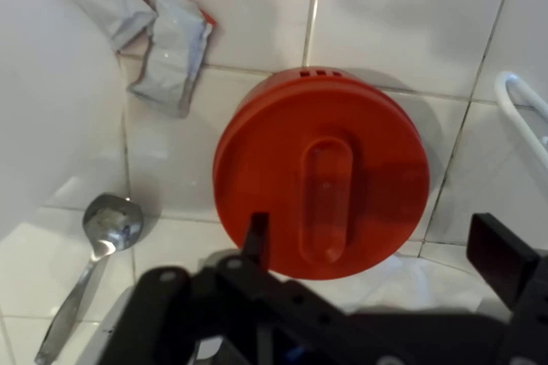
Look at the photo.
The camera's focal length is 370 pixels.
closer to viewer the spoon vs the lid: the lid
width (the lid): 4 inches
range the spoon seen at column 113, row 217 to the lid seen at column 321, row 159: 6 inches
